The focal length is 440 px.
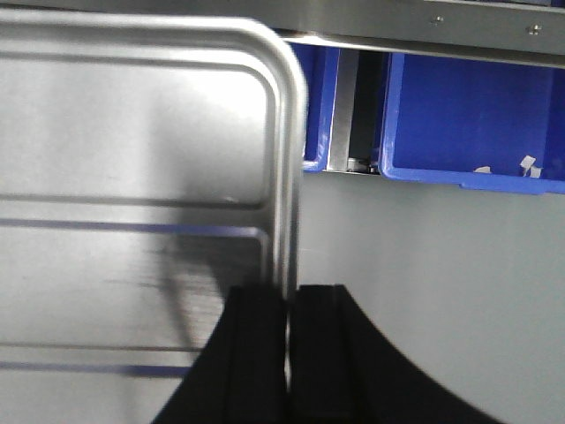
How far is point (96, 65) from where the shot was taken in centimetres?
12.5

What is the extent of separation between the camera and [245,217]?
0.130 meters

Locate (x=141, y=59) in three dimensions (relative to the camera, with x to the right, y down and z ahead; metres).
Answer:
(-0.040, -0.039, 0.124)

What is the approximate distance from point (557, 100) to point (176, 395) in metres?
0.937

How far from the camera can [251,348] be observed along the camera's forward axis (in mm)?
88

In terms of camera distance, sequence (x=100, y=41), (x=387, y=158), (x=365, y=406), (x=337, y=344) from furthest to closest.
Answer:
(x=387, y=158)
(x=100, y=41)
(x=337, y=344)
(x=365, y=406)

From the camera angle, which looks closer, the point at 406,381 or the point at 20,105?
the point at 406,381

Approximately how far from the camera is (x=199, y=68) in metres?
0.124

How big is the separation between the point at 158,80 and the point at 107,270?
59mm

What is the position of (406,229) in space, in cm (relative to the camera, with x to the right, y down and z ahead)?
(26.0, 6.6, 91.5)

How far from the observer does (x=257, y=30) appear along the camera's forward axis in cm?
11.4

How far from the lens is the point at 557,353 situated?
92.8 cm

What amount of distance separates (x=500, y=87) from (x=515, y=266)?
0.372 meters

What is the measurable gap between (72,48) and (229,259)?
0.074m

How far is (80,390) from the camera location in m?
0.139

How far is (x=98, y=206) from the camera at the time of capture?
0.429 ft

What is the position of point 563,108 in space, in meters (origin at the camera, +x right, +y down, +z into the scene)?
(0.519, -0.166, 0.813)

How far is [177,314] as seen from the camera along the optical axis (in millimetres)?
134

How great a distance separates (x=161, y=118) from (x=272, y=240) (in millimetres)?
48

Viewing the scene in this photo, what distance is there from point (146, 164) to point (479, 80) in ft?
2.678

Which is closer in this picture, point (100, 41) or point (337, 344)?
point (337, 344)

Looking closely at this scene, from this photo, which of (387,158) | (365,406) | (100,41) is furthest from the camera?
(387,158)

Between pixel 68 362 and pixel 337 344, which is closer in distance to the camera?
pixel 337 344
